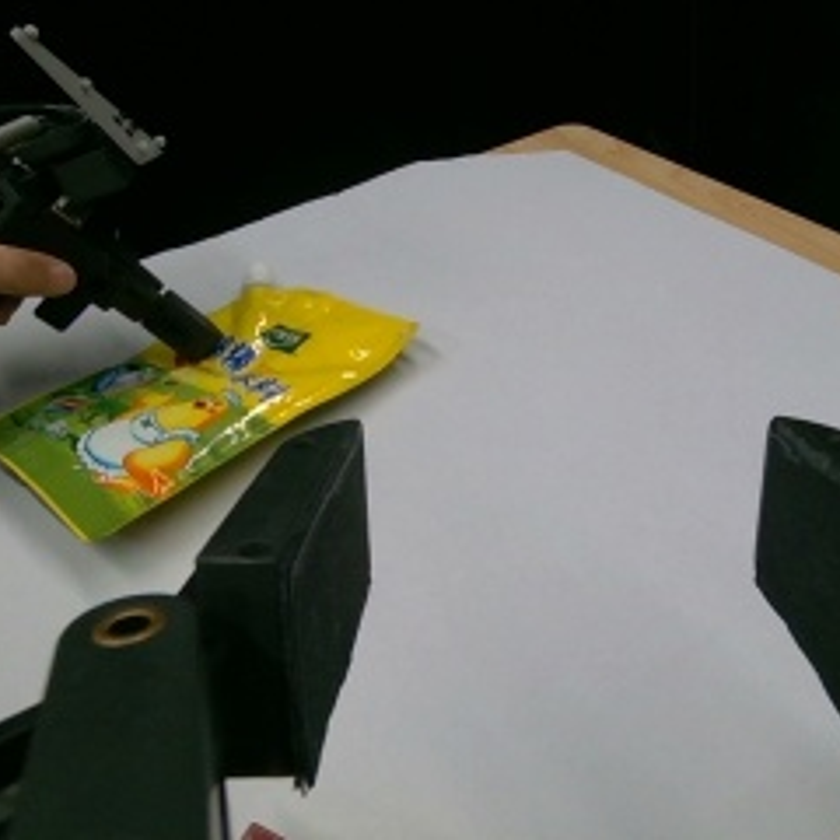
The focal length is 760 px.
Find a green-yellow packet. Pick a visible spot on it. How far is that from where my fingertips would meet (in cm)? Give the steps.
Where the fingertips would meet: at (559, 464), depth ≈ 11.2 cm
Green-yellow packet: at (117, 439), depth ≈ 37.2 cm
Forward = object depth − fingertip depth = 37.2 − 11.2 = 26.0 cm
Right of the fingertips ≈ -19.6 cm
Down from the fingertips ≈ 0.3 cm
Total distance = √(forward² + right² + down²) = √(26.0² + (-19.6)² + 0.3²) = 32.6 cm
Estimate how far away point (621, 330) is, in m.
0.449
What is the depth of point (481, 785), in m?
0.260
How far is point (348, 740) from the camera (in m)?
0.275
